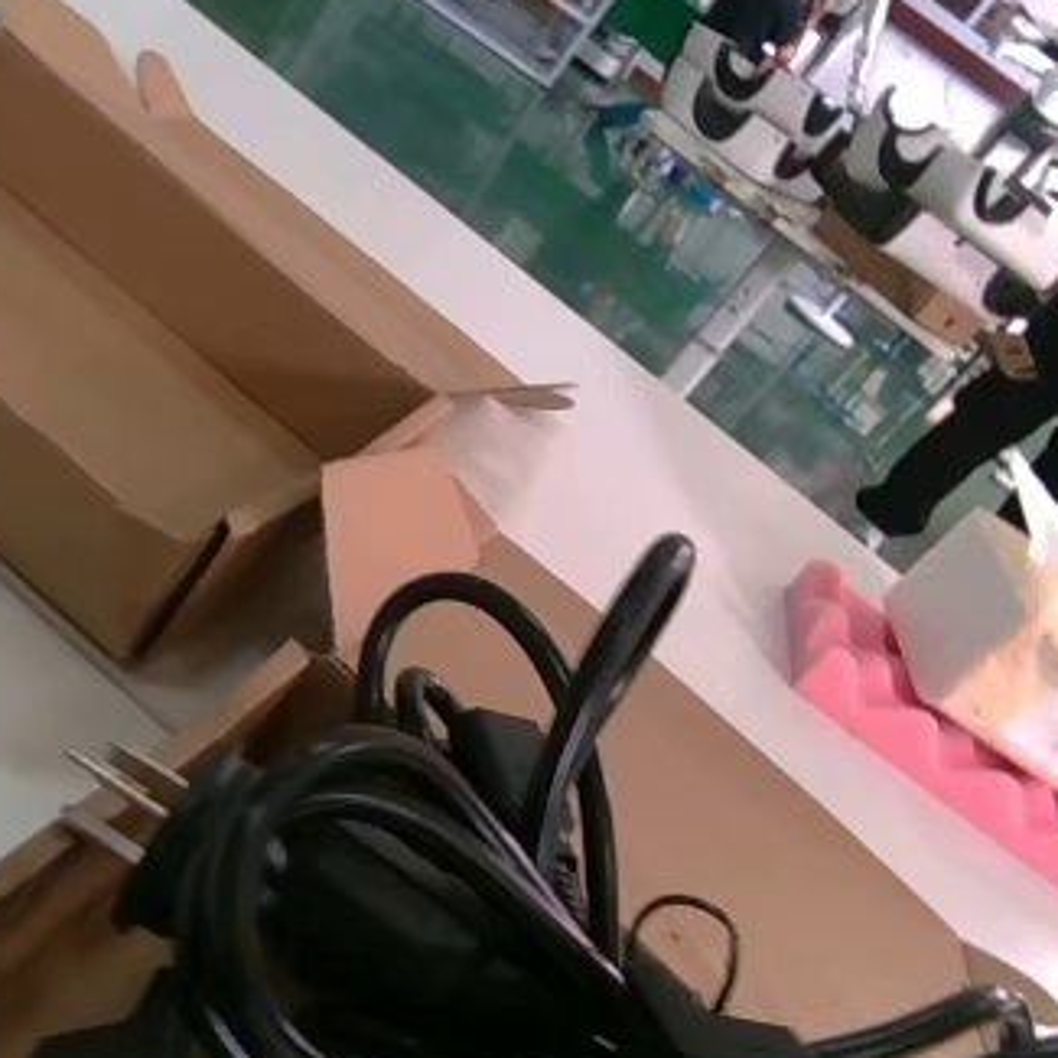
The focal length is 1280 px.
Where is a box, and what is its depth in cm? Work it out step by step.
Position in the image: (874, 268)
Endpoints: (816, 227), (974, 336)
Size in the image = sqrt((974 - 816)^2 + (336 - 227)^2) = 192 px
True size ≈ 26.9 cm
Depth = focal length * true size / size in the image = 1280 * 26.9 / 192 = 179.3 cm
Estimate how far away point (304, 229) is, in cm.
67.2
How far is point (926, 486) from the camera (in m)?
2.632
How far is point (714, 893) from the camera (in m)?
0.403
